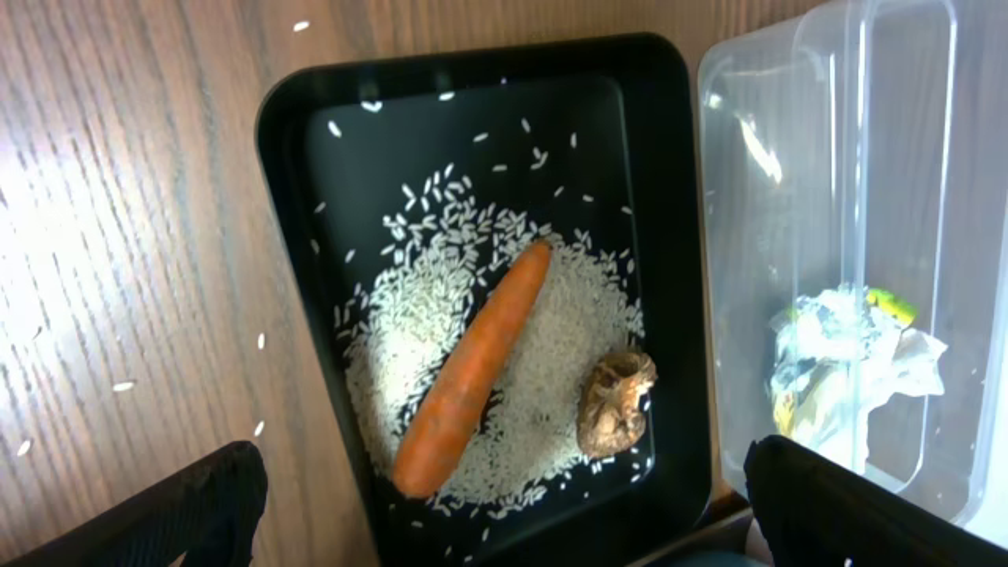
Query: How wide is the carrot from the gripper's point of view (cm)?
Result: I'd estimate 2.5 cm.
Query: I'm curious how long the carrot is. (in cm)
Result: 13.3 cm.
